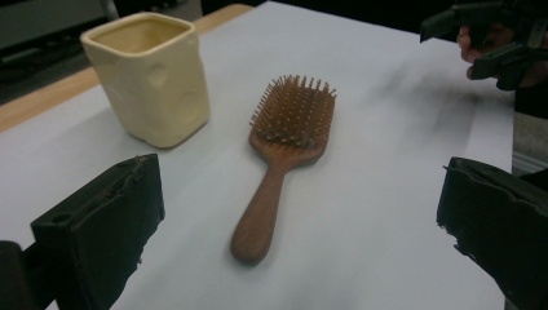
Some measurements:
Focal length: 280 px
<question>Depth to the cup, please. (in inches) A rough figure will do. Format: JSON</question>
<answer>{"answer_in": 10}</answer>
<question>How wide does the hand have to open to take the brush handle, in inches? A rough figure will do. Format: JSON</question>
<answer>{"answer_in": 1}</answer>
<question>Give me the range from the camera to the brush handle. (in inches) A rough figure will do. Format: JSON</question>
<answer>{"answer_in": 9}</answer>
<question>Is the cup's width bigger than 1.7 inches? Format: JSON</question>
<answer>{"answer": true}</answer>
